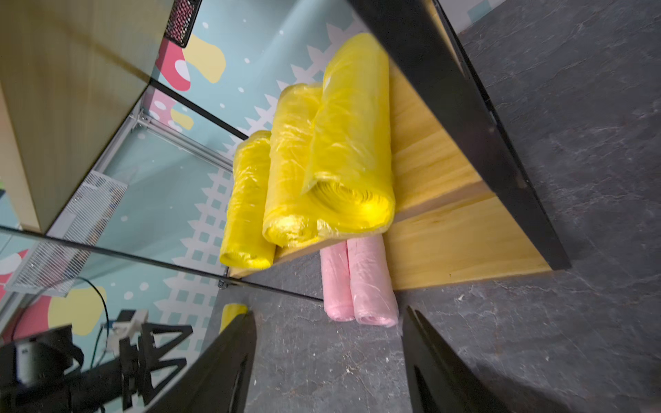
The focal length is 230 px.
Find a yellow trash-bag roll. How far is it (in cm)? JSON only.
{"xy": [246, 251], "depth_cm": 19.8}
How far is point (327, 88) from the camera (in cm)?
16.8
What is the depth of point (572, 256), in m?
0.203
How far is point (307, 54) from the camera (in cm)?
51.6
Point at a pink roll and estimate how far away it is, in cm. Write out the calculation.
Position in the image: (375, 303)
Edge pixels: (350, 286), (390, 279)
Apparent size = sqrt((390 - 350)^2 + (286 - 279)^2) = 41 px
Physical size ≈ 4.9 cm
Distance = focal length * physical size / apparent size = 230 * 4.9 / 41 = 27.5 cm
